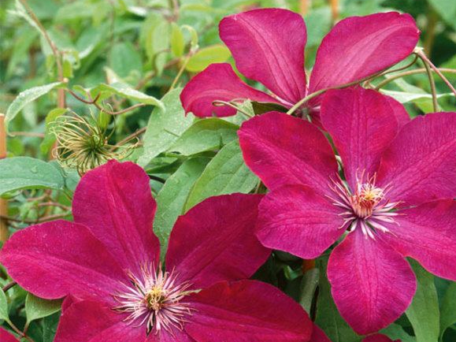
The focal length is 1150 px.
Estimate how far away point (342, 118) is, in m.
0.556
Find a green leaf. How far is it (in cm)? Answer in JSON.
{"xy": [425, 315], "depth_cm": 55.9}
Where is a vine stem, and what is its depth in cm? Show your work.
Position in the image: (331, 88)
Edges: (287, 112), (421, 69)
Size in the image = √((421 − 287)² + (112 − 69)²) = 141 px
Physical size ≈ 6.9 cm
Depth = focal length × physical size / size in the image = 1150 × 6.9 / 141 = 56.3 cm
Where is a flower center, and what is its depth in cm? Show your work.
Position in the image: (154, 300)
Edges: (115, 295), (190, 306)
Size in the image = √((190 − 115)² + (306 − 295)²) = 76 px
Physical size ≈ 3.7 cm
Depth = focal length × physical size / size in the image = 1150 × 3.7 / 76 = 56.0 cm
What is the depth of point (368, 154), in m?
0.562
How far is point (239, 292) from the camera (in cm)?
54.3
